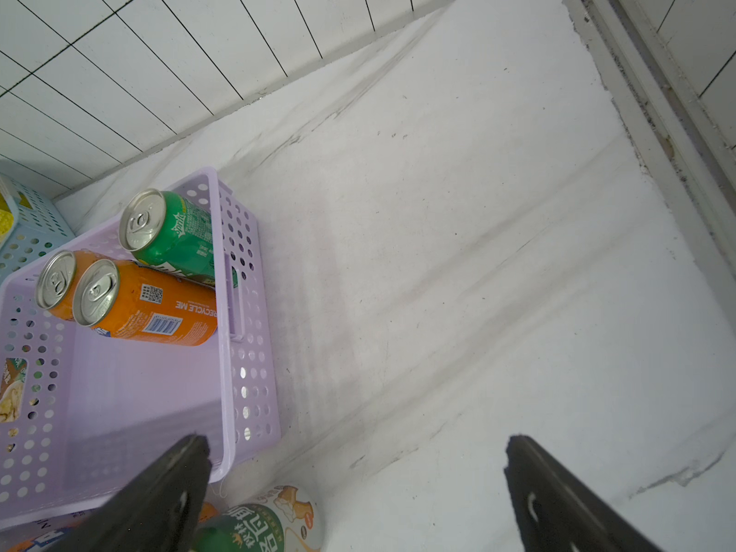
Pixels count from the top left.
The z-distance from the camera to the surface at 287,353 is 30.9 centimeters.
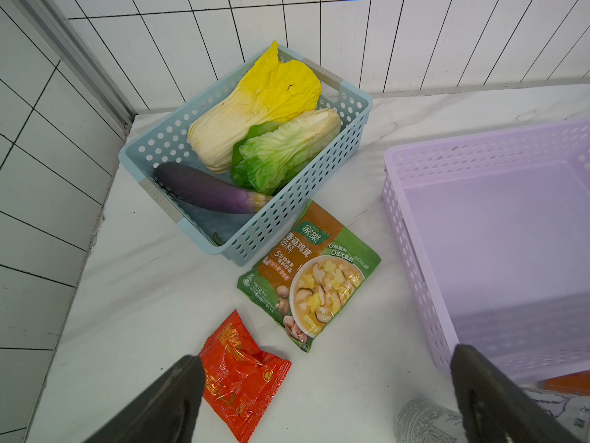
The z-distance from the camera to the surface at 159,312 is 32.7 centimeters.
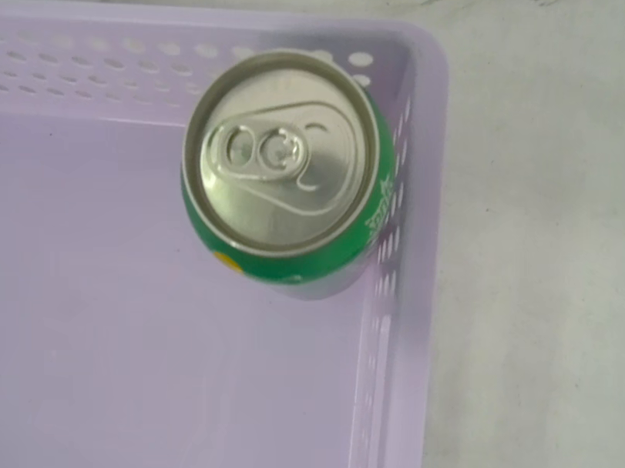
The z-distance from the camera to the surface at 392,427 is 16.1 centimeters.
